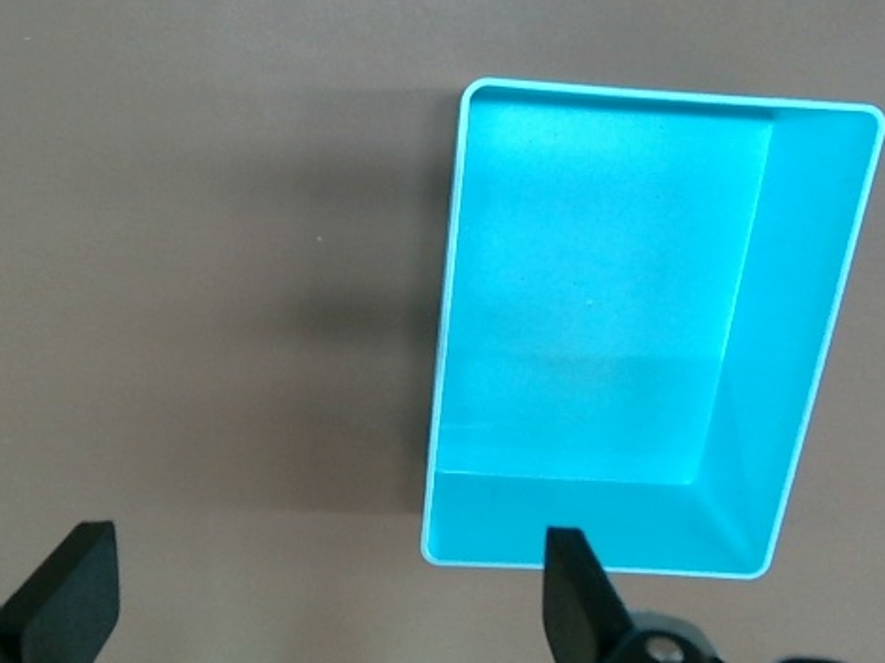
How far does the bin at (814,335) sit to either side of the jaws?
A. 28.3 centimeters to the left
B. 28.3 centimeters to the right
B.

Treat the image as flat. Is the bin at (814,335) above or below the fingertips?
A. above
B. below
A.

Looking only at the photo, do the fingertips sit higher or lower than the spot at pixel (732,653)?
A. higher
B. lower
A.

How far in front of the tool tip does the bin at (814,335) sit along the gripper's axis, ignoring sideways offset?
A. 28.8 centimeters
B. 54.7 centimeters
A.

